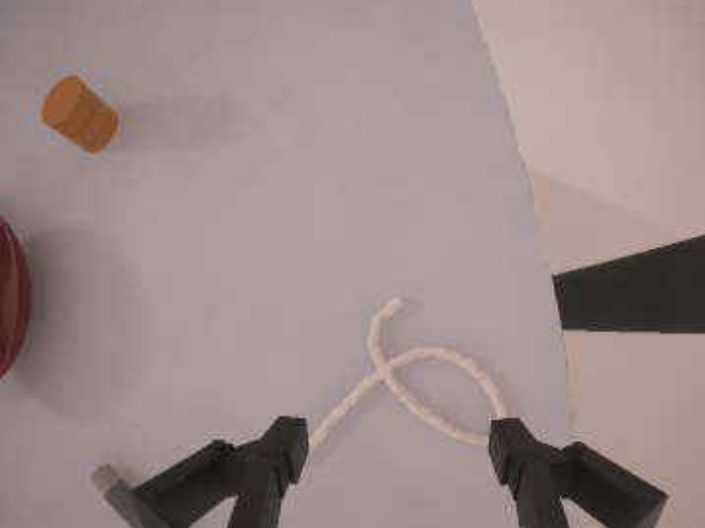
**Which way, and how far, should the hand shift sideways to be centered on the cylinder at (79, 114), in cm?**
Left: 18.4 centimeters

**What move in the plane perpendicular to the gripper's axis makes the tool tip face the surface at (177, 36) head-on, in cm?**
Left: 15.5 centimeters, then up: 20.6 centimeters

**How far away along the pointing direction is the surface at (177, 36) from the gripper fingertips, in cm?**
Approximately 11.1 centimeters

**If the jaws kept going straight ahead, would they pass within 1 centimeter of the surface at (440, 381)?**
No

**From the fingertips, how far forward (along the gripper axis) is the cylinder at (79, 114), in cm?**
Approximately 5.1 centimeters

